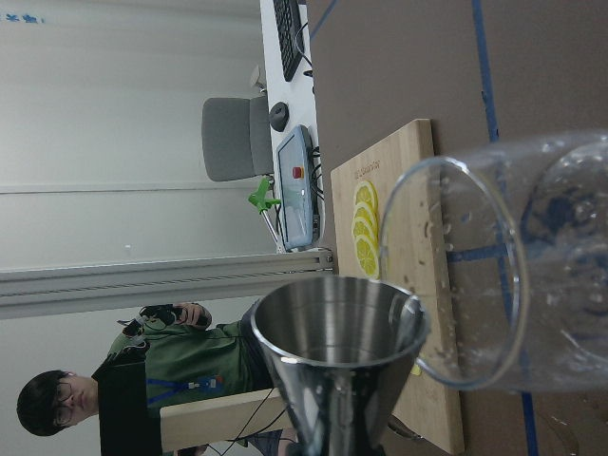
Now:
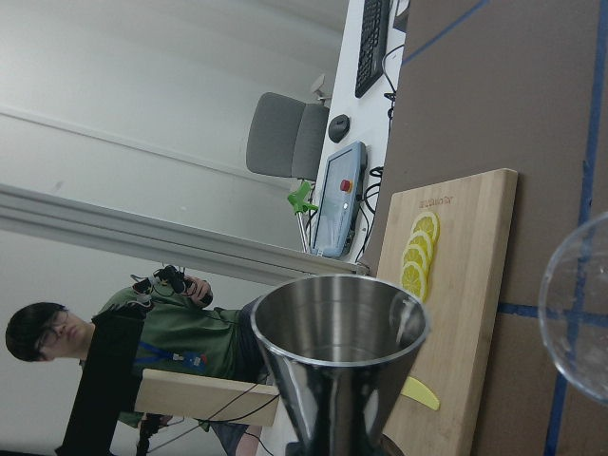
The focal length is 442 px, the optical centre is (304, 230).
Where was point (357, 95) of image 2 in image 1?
[287, 79]
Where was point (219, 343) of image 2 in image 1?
[230, 359]
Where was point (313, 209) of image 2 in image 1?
[277, 203]
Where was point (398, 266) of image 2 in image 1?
[351, 242]
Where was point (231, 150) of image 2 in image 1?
[190, 166]
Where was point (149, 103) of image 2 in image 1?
[95, 144]
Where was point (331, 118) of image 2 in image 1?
[270, 108]
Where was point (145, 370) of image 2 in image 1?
[162, 410]
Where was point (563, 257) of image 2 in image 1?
moved
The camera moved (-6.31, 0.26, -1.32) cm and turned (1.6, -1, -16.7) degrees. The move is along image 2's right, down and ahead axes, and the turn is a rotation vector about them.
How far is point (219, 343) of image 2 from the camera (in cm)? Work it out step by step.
In image 1: (230, 359)
Lens distortion: small
Without the rotation = (230, 359) rotated by (-1.6, 1, 16.7) degrees = (201, 346)
Shift in x = 201 − 219 = -18 px
Pixels from centre = 201 − 304 = -103 px
Depth = (focal length × move right − pixels from centre × move ahead) ÷ shift = (442 × (-6.31) − (-103) × (-1.32)) ÷ (-18) = (-2789.02 − 135.96) ÷ (-18) = -2924.98 ÷ (-18) = 162.5 cm
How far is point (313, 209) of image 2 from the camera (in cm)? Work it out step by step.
In image 1: (277, 203)
Lens distortion: small
Without the rotation = (277, 203) rotated by (-1.6, 1, 16.7) degrees = (292, 210)
Shift in x = 292 − 313 = -21 px
Pixels from centre = 292 − 304 = -12 px
Depth = (focal length × move right − pixels from centre × move ahead) ÷ shift = (442 × (-6.31) − (-12) × (-1.32)) ÷ (-21) = (-2789.02 − 15.84) ÷ (-21) = -2804.86 ÷ (-21) = 133.6 cm
